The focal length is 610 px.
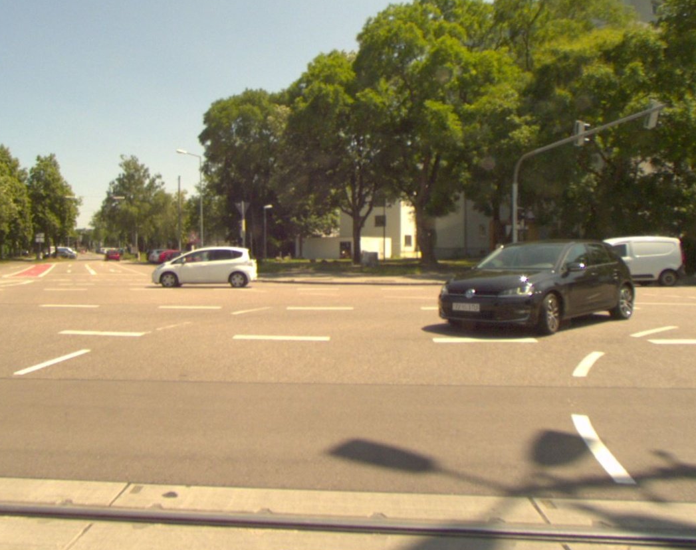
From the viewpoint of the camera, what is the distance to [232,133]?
6742 cm

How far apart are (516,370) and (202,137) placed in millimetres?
71936

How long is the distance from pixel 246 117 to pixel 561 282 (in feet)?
203

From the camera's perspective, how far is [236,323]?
38.1 feet

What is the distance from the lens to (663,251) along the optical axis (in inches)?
888

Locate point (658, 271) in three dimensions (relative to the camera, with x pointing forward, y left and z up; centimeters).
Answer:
(2245, -1059, 18)

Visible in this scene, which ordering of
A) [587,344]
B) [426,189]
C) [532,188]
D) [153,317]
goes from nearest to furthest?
[587,344]
[153,317]
[532,188]
[426,189]

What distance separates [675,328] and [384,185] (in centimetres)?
4114

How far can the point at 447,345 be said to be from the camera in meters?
9.53

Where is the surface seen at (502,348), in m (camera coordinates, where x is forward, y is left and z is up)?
(9.30, -2.19, -1.07)

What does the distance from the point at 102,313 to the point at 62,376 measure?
6.37 m

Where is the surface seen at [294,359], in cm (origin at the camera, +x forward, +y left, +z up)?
(848, 81, -117)

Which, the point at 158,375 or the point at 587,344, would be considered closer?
the point at 158,375

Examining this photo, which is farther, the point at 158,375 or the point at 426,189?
the point at 426,189

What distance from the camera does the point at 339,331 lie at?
1094cm

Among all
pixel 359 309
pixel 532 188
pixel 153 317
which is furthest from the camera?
pixel 532 188

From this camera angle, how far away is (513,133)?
28511mm

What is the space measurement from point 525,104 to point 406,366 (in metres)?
26.1

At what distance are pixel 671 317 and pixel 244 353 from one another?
9097 millimetres

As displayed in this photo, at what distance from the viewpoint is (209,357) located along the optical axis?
8300 mm

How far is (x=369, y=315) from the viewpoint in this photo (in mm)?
13309

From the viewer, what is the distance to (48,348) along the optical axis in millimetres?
8818

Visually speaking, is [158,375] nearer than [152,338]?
Yes
